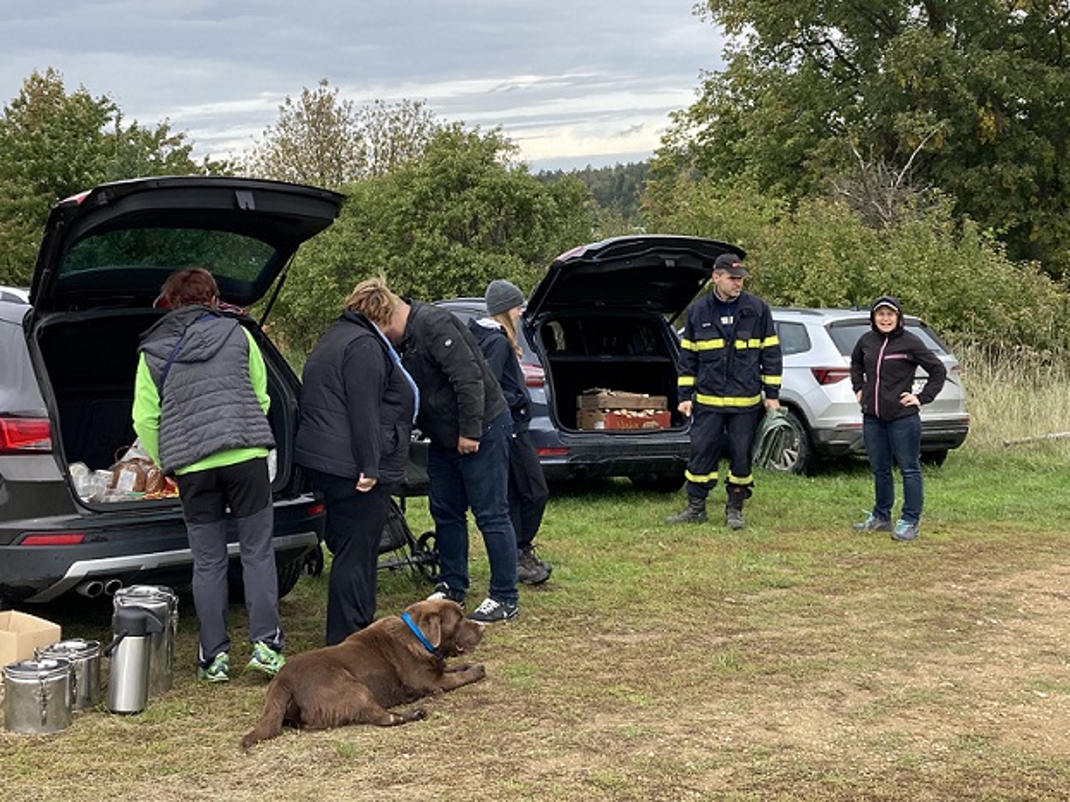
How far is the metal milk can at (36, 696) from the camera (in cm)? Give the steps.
Edge pixels: (35, 658), (35, 734)
Real size ≈ 27.2 cm
Size in pixels = 734 − 658 = 76 px
Focal length ≈ 1320 px
Depth = focal length × real size / size in pixels = 1320 × 27.2 / 76 = 472.4 cm
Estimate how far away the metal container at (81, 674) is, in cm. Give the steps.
Edge pixels: (76, 638), (76, 710)
Real size ≈ 27.2 cm
Size in pixels = 710 − 638 = 72 px
Depth = focal length × real size / size in pixels = 1320 × 27.2 / 72 = 498.7 cm
